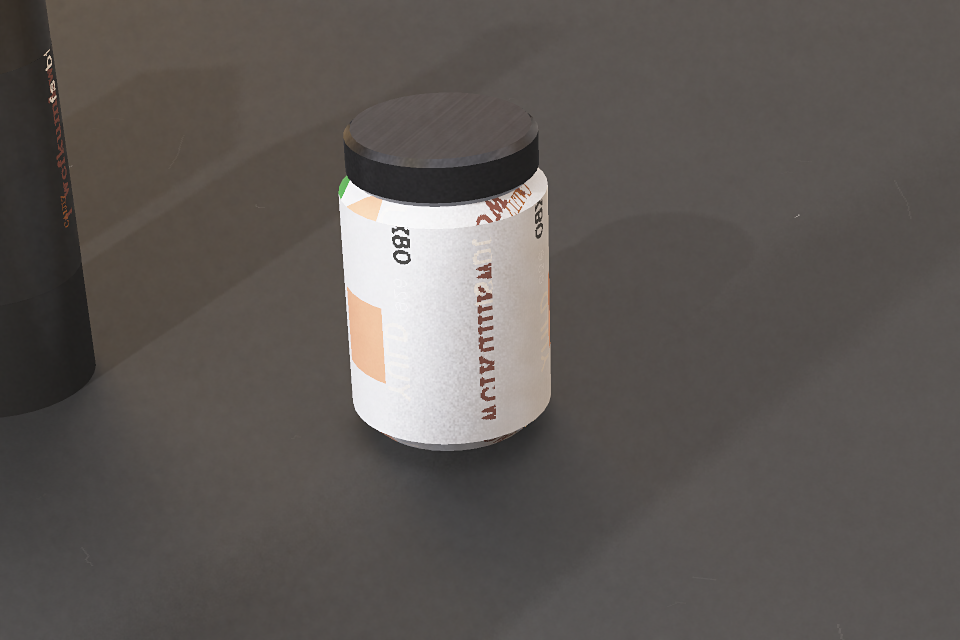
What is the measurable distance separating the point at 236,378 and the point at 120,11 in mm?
419

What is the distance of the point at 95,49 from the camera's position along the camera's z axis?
0.953 m

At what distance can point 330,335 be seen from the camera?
670 mm

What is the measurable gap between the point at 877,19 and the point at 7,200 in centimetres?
51.2

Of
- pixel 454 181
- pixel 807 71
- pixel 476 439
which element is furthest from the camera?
pixel 807 71

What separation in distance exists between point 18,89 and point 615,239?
0.246 m

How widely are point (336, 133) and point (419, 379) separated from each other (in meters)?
0.283

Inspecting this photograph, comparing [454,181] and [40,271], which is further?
[40,271]

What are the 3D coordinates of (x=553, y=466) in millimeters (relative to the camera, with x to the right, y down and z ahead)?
(23, 45, 588)

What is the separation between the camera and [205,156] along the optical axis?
0.822 meters

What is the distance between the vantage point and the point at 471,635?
51.3 cm

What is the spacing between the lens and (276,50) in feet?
3.095

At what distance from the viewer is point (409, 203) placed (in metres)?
0.559

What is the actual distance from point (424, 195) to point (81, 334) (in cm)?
14.8

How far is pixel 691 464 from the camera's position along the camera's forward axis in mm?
587

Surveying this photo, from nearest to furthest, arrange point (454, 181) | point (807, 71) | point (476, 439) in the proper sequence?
point (454, 181) → point (476, 439) → point (807, 71)

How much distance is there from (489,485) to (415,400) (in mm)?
34

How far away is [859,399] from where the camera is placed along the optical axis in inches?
24.37

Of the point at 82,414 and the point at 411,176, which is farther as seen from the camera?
the point at 82,414

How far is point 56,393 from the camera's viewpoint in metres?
0.632

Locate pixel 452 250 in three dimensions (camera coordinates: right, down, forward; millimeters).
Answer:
(-8, -20, 560)

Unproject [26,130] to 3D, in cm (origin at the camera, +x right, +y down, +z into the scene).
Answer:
(-14.0, -5.8, 59.2)
